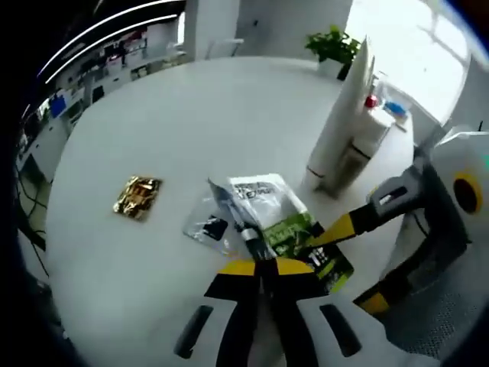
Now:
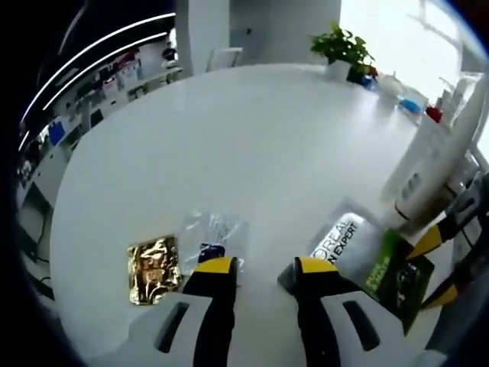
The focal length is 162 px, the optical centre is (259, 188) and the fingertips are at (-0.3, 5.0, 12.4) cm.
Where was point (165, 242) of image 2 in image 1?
[153, 182]
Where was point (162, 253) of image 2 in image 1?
[150, 187]
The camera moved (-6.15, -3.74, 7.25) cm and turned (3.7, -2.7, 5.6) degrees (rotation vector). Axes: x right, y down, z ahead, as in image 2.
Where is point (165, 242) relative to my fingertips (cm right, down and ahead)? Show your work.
In image 1: (153, 182)
Lens distortion: too large to triangulate
Depth by eye ≈ 13.0 cm
Right of the camera ≈ -9.1 cm
Down from the camera ≈ 5.2 cm
From the fingertips = (right, down, depth) - fingertips = (-9.1, 5.2, 13.0) - (-0.3, 5.0, 12.4) = (-8.8, 0.2, 0.6) cm
If I closed now, would that point be between the fingertips? no
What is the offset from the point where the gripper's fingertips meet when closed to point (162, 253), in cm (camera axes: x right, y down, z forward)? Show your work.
In image 1: (150, 187)
Lens distortion: too large to triangulate
Depth by eye ≈ 12.3 cm
Right of the camera ≈ -9.1 cm
Down from the camera ≈ 6.1 cm
From the fingertips = (right, down, depth) - fingertips = (-9.1, 6.1, 12.3) - (-0.3, 5.0, 12.4) = (-8.8, 1.1, -0.1) cm
If I closed now, would that point be between the fingertips? no
